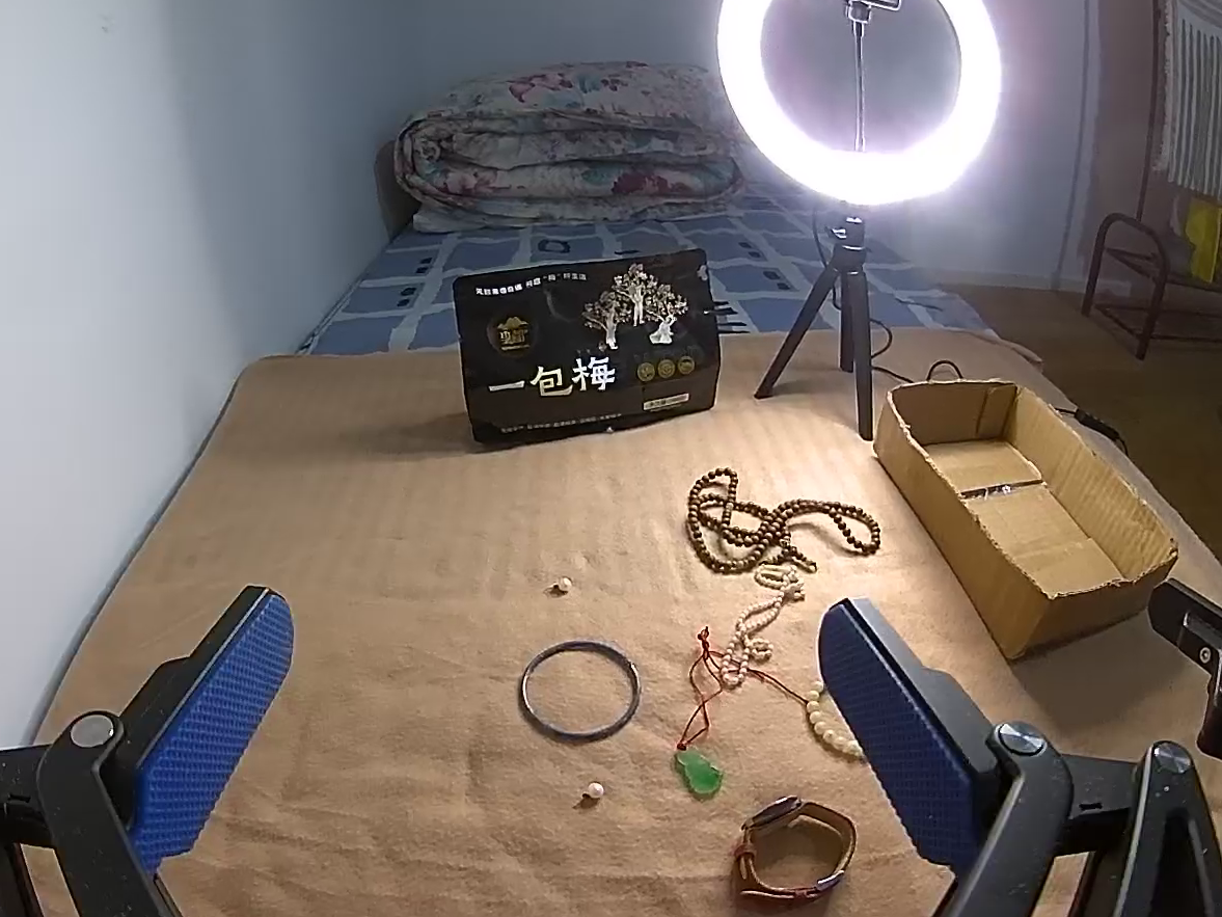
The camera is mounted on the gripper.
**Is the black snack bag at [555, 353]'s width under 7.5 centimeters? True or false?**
false

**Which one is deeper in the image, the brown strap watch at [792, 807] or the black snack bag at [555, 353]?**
the black snack bag

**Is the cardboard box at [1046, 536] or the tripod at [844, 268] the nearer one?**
the cardboard box

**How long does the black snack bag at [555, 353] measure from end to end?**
approximately 23.6 centimeters

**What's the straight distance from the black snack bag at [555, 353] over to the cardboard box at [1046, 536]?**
approximately 45.4 centimeters

